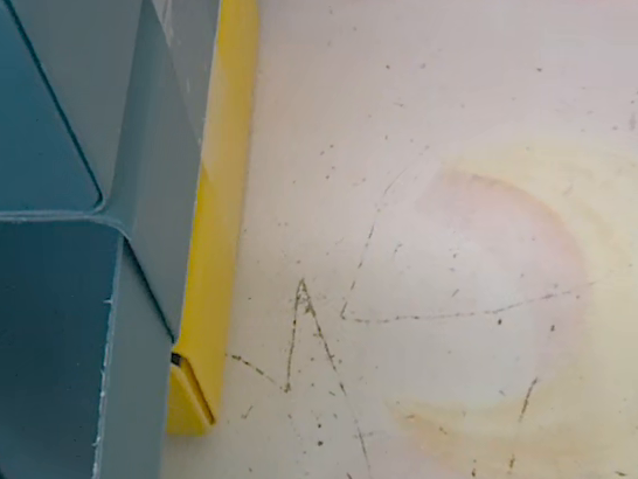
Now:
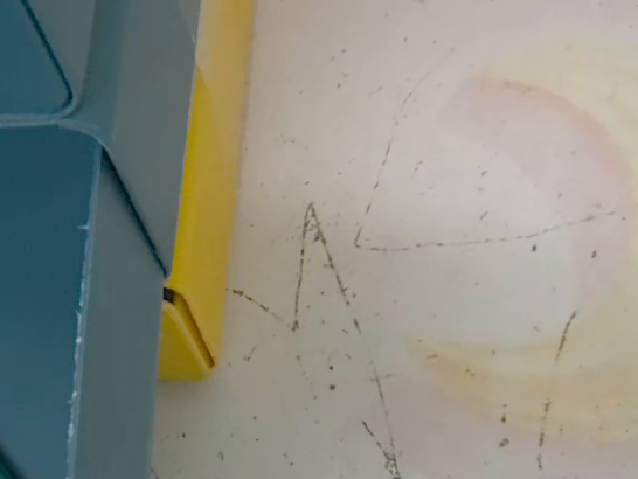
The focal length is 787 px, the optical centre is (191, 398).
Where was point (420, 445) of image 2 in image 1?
out of view
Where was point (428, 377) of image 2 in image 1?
[406, 435]
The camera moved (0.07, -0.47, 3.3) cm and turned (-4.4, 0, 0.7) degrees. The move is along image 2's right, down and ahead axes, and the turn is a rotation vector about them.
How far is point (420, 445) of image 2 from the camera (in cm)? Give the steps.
Match in image 1: out of view, so can't triangulate
Depth by eye ~ 27.8 cm
